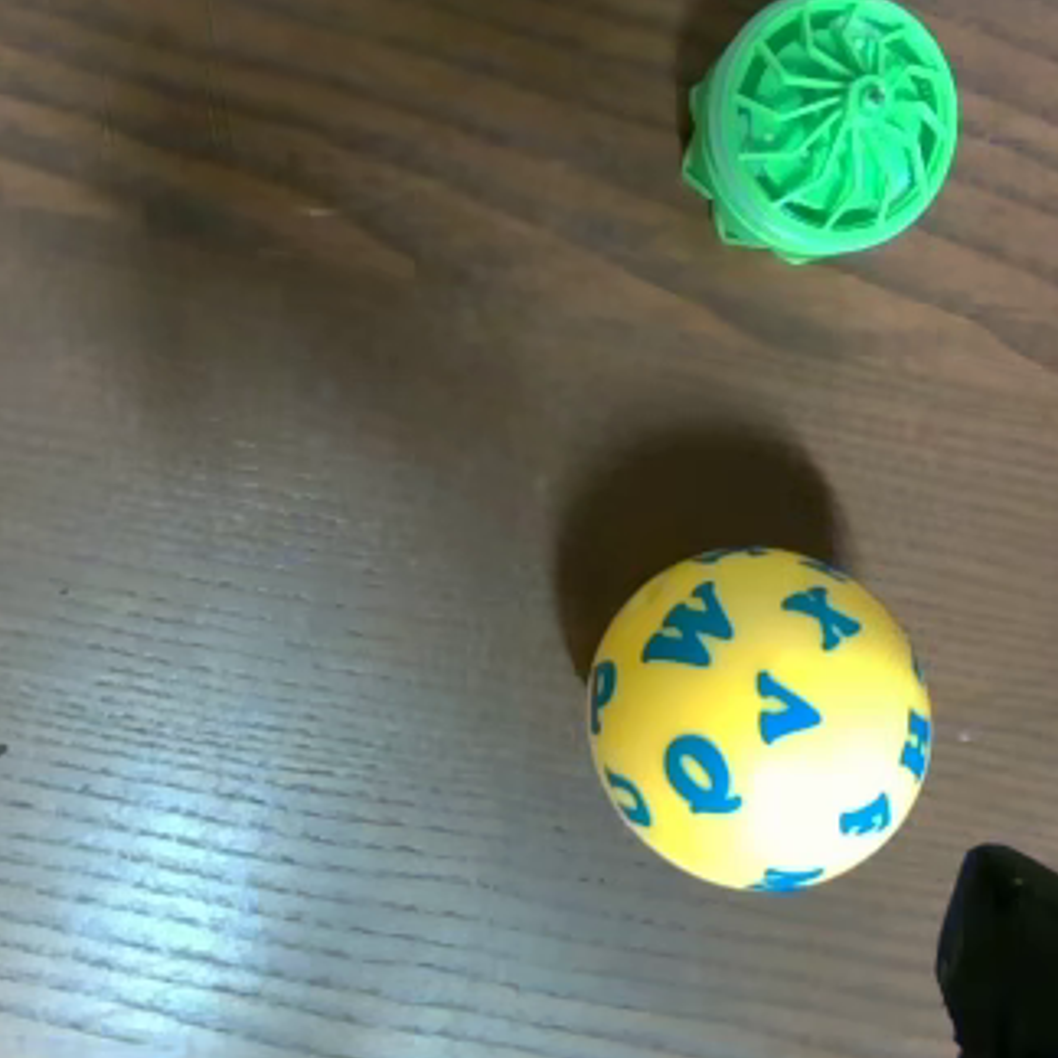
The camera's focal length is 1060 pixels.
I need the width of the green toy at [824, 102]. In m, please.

0.053 m.

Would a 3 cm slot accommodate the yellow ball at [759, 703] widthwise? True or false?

False.

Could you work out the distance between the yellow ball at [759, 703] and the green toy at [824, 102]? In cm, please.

11.7 cm.

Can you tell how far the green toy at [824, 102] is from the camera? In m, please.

0.206 m.

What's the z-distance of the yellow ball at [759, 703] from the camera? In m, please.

0.182 m.

